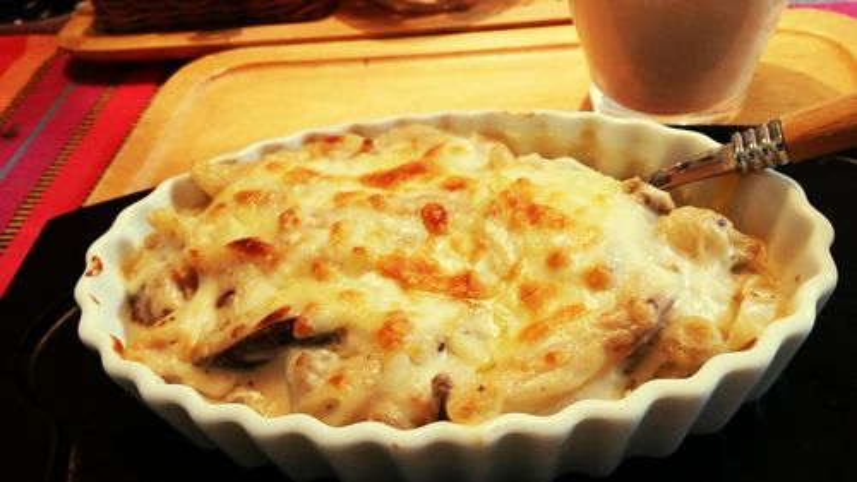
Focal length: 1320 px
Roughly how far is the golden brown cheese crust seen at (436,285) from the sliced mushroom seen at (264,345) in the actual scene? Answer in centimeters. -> 4.5 centimeters
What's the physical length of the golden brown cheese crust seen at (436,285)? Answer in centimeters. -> 16.4 centimeters
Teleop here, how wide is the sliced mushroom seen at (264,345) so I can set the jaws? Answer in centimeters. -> 1.0 centimeters
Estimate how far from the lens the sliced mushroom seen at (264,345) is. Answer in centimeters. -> 33.1 centimeters
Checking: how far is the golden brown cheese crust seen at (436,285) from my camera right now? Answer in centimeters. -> 33.3 centimeters
